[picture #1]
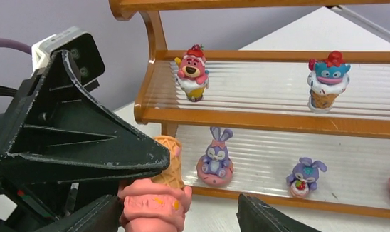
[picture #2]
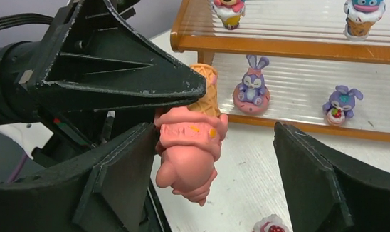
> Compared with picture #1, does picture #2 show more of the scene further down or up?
down
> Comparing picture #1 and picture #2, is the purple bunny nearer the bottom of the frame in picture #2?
no
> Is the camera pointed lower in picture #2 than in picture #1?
yes
